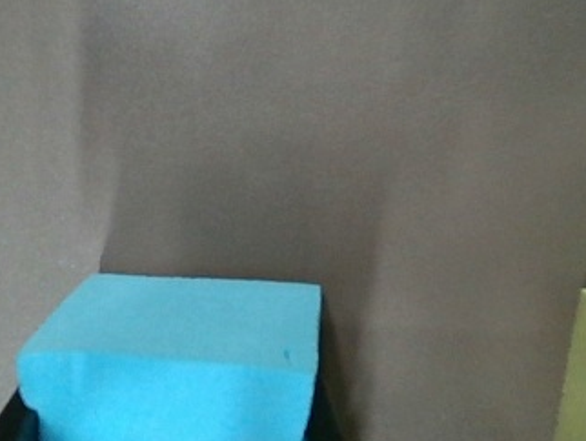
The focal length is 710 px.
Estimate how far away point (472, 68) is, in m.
0.176
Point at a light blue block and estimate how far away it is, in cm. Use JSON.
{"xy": [170, 385], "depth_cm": 13.3}
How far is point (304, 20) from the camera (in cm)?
17.7
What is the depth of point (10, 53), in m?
0.185
